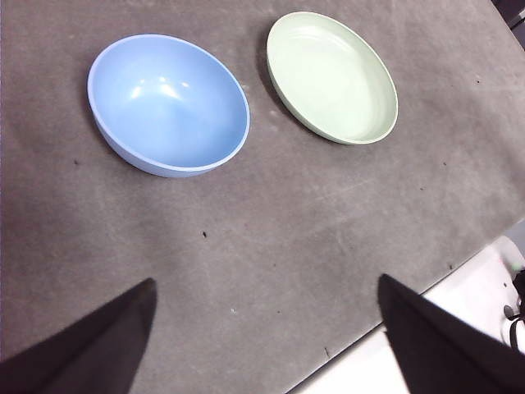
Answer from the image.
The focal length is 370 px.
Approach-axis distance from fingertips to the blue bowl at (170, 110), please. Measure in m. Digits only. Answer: 0.268
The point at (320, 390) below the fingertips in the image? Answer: yes
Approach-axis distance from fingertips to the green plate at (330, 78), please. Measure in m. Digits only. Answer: 0.427
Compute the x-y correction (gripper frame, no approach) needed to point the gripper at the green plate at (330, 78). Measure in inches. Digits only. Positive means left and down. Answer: -3.3, -1.8
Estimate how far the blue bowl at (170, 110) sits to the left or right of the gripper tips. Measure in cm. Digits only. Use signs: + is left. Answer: 9.8
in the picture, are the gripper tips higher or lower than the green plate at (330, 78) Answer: lower
